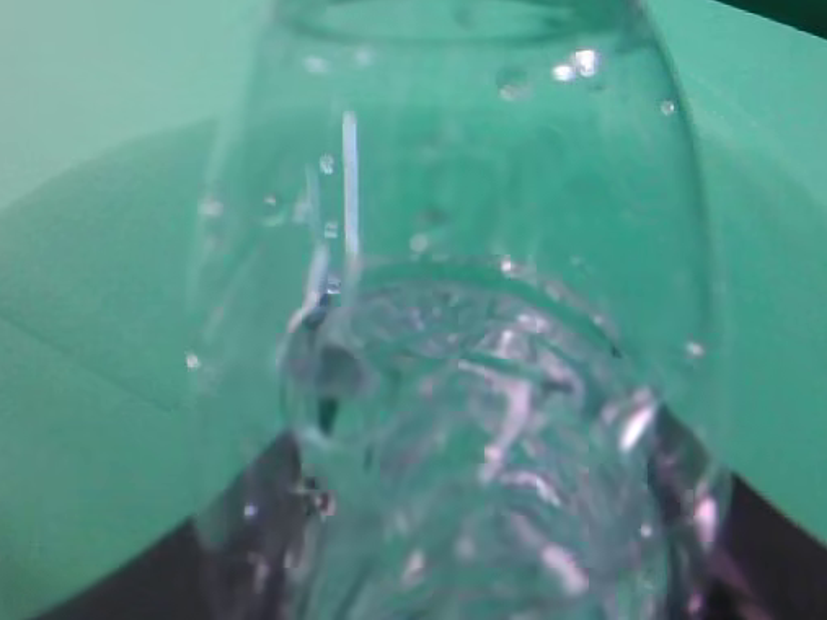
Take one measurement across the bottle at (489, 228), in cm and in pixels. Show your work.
Actual size ~ 19.3 cm
Edge pixels: (199, 228), (707, 228)
Size in the image = 707 - 199 = 508 px
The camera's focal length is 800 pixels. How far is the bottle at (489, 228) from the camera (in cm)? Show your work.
Distance = focal length * actual size / size in the image = 800 * 19.3 / 508 = 30.4 cm
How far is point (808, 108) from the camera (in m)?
0.390
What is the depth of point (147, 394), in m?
0.237
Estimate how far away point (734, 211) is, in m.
0.330
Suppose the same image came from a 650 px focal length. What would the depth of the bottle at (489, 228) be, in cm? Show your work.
Distance = focal length * actual size / size in the image = 650 * 19.3 / 508 = 24.7 cm
